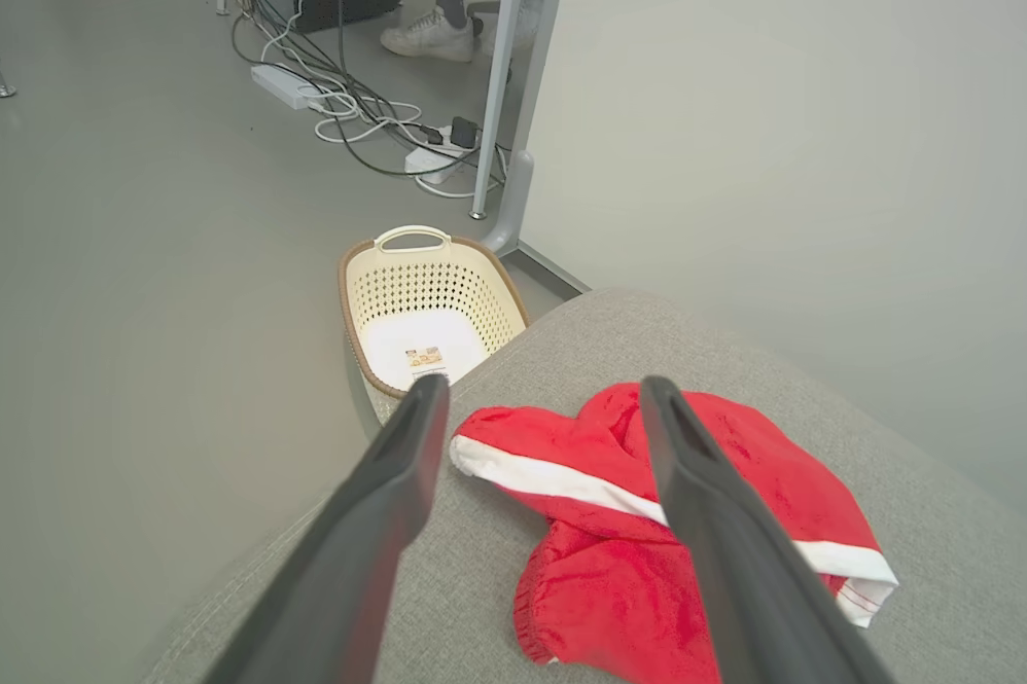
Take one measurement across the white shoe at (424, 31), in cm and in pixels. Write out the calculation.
Physical size: about 27.2 cm
Opposite edges: (393, 28), (472, 37)
Apparent size = sqrt((472 - 393)^2 + (37 - 28)^2) = 80 px
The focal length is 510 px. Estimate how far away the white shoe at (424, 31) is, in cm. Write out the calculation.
Depth = focal length * physical size / apparent size = 510 * 27.2 / 80 = 173.4 cm
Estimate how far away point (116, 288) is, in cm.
84.6
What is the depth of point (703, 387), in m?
0.41
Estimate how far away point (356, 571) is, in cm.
6.4
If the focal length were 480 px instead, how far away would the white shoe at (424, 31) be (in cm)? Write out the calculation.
Depth = focal length * physical size / apparent size = 480 * 27.2 / 80 = 163.2 cm
